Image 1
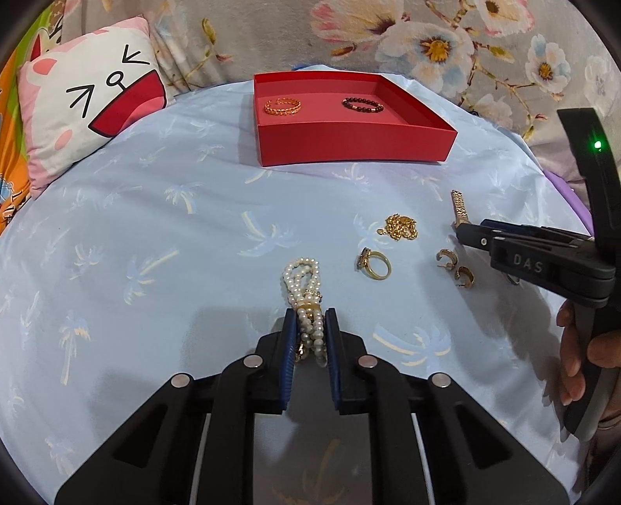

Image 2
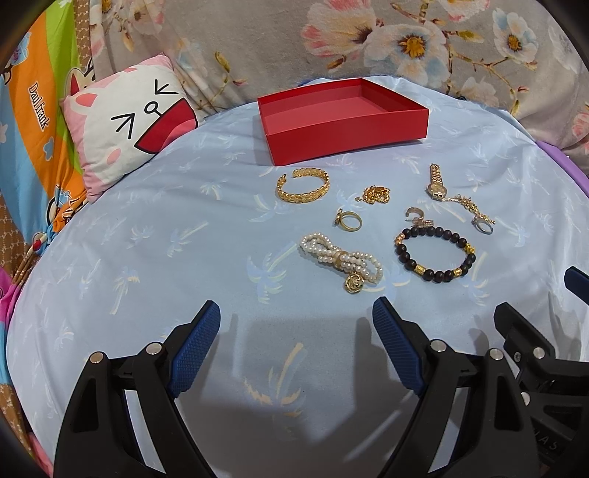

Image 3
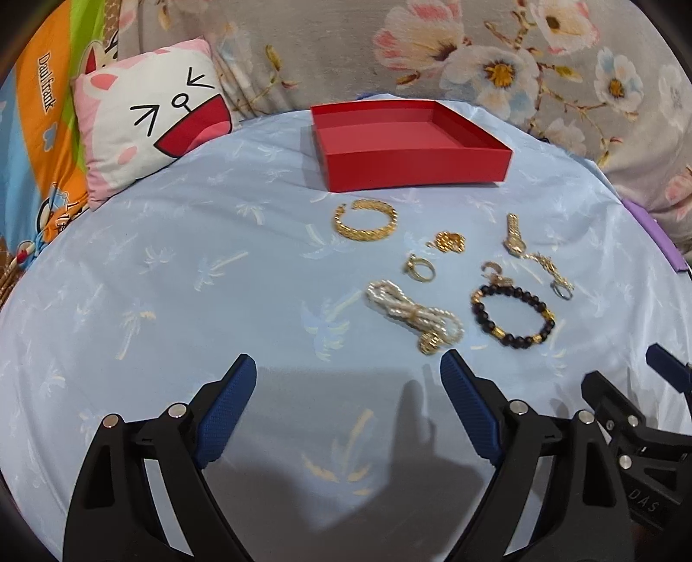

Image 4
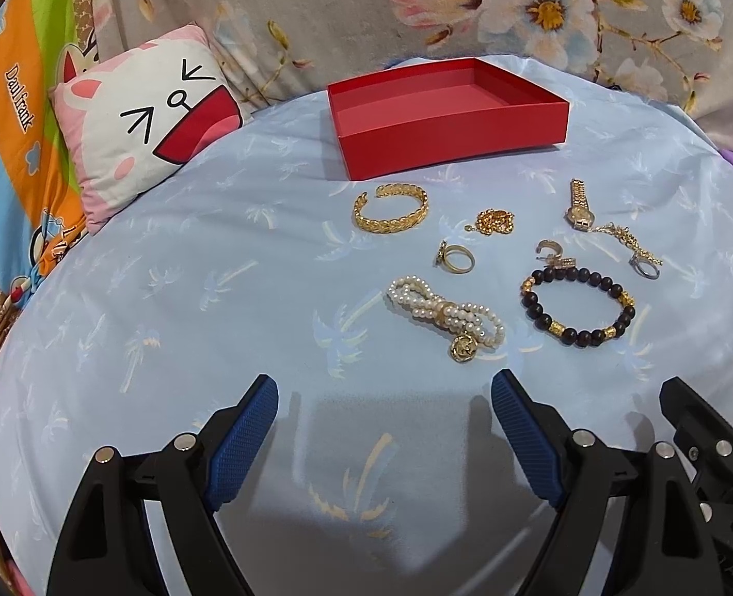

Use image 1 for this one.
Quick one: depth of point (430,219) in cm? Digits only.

19.9

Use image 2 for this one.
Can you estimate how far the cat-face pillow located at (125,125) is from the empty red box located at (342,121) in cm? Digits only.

47.6

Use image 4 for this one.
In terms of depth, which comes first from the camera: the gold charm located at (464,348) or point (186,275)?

gold charm located at (464,348)

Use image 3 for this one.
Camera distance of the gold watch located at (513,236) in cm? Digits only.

22.5

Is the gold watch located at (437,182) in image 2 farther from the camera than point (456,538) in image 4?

Yes.

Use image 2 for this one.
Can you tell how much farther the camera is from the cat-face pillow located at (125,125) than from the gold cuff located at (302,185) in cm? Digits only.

11.5

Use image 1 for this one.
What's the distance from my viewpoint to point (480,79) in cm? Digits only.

33.3

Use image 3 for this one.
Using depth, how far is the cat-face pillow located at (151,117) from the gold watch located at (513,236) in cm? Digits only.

59.5

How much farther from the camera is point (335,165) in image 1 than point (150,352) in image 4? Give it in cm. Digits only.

6.4

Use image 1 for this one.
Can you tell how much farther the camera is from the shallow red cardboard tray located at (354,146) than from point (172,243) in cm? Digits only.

7.5

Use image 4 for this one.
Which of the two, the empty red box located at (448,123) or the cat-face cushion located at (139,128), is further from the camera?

cat-face cushion

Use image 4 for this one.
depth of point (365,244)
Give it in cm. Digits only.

21.4

